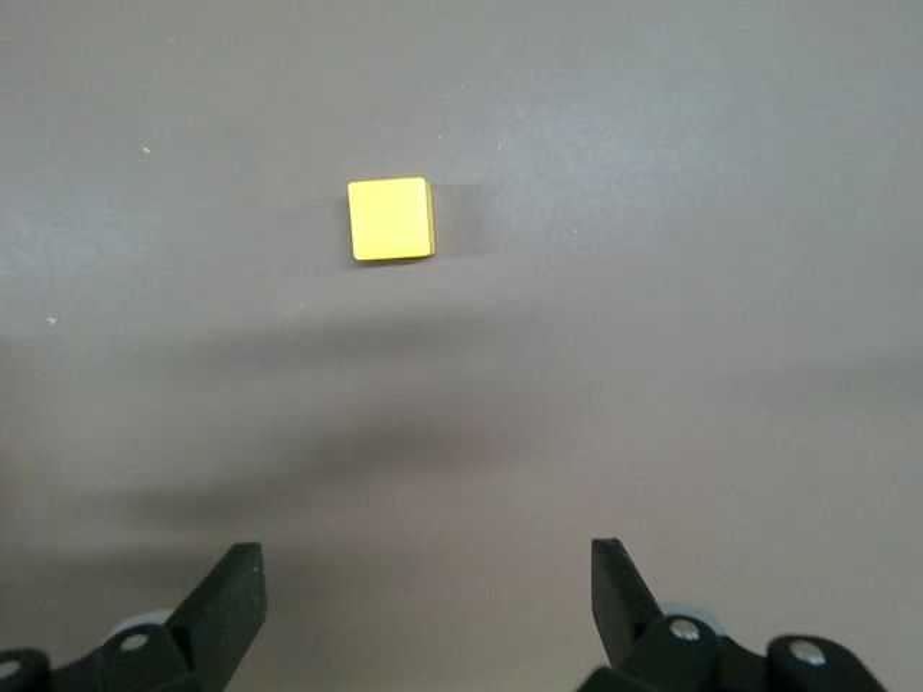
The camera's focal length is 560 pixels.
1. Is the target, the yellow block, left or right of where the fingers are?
left
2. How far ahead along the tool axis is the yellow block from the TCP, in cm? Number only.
21.9
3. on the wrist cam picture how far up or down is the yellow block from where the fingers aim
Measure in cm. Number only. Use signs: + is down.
-12.6
